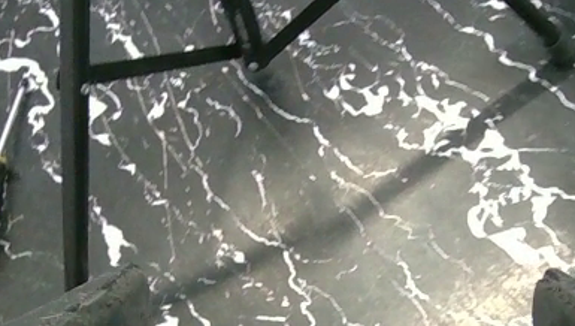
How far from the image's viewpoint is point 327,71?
458 mm

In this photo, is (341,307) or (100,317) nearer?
(100,317)

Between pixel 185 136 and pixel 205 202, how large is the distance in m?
0.054

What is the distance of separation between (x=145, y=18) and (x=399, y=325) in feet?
1.008

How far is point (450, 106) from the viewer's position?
42.5 cm

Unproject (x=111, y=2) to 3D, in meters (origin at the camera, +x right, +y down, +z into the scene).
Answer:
(-0.137, -0.126, 0.531)

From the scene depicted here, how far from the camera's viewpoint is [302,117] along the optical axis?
44.3 cm

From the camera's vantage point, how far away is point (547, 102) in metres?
0.412

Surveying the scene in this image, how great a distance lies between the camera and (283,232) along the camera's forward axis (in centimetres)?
40.3

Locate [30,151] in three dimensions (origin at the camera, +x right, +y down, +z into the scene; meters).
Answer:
(-0.179, -0.007, 0.473)

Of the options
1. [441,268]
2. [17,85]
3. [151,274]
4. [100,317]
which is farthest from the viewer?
[17,85]

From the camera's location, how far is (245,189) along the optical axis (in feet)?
1.389

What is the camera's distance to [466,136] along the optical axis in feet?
1.349

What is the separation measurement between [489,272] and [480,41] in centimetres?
17.0

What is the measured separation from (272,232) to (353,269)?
2.24 inches

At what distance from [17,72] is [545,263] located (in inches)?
15.92

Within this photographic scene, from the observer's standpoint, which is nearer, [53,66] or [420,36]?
[420,36]

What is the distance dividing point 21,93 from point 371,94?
0.842 ft

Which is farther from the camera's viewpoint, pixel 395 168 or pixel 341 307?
pixel 395 168

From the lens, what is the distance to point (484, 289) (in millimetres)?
361

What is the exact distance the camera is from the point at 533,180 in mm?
387

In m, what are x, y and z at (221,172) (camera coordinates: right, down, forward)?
(-0.042, 0.007, 0.433)

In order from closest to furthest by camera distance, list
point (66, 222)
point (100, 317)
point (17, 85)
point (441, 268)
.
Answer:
point (100, 317)
point (66, 222)
point (441, 268)
point (17, 85)
